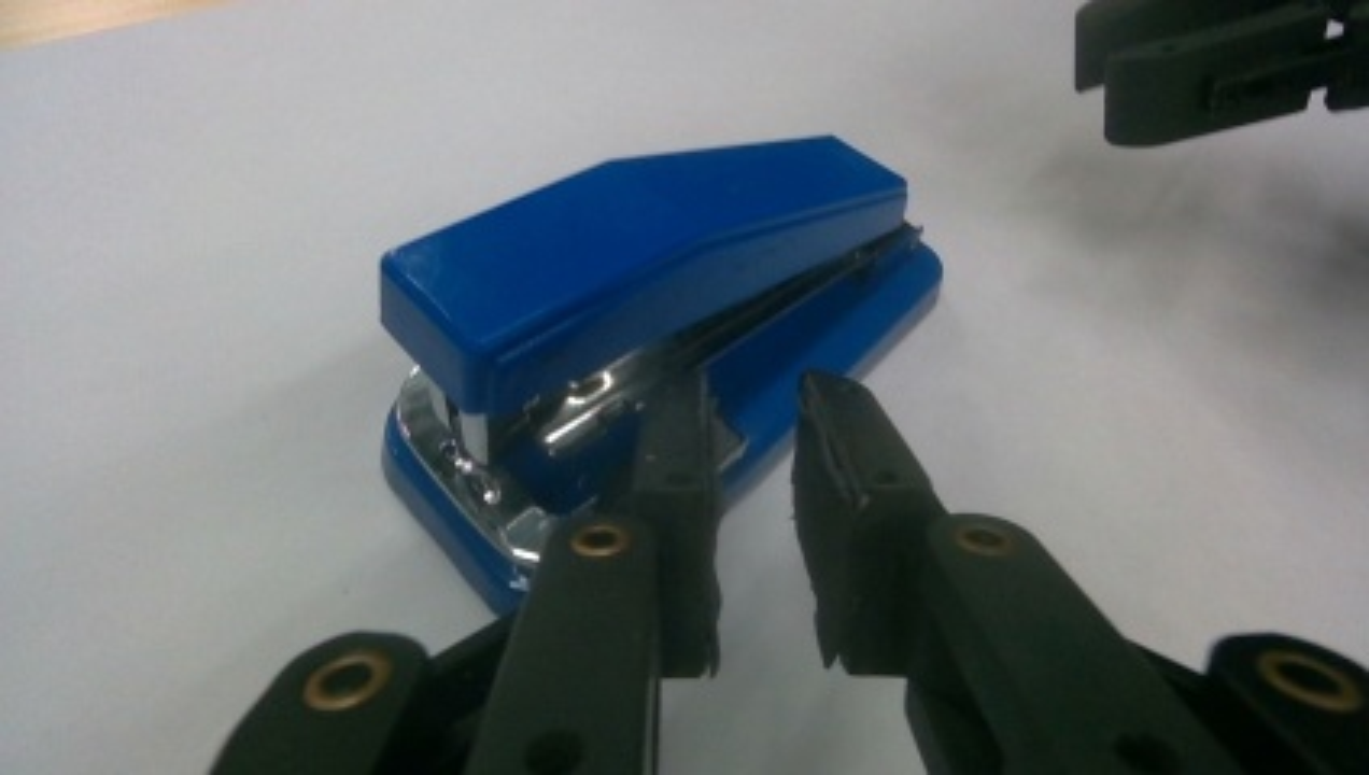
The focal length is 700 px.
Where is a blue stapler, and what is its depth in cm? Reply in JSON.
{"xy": [728, 263], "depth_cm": 11.3}
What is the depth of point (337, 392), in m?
0.143
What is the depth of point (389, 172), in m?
0.186
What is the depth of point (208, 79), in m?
0.200
